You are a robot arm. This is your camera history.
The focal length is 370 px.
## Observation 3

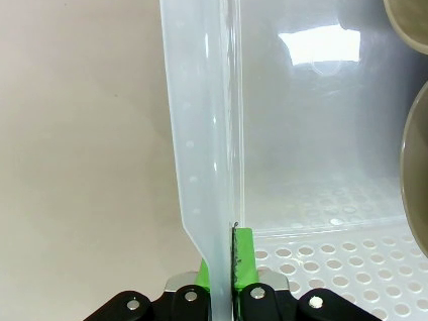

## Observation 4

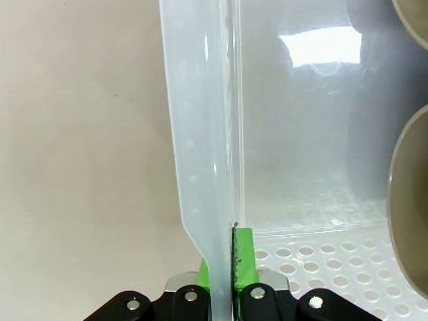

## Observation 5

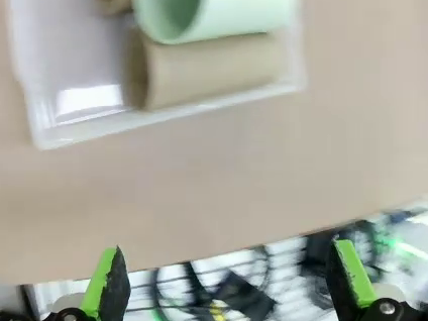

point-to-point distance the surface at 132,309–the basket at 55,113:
35.0 cm.
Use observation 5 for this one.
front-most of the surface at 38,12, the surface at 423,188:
The surface at 38,12.
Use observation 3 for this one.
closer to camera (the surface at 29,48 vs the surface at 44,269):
The surface at 29,48.
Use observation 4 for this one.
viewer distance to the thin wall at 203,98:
9.0 cm.
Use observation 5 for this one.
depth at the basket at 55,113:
35.9 cm.
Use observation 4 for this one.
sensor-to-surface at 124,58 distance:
17.0 cm.
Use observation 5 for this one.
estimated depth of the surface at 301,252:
72.0 cm.
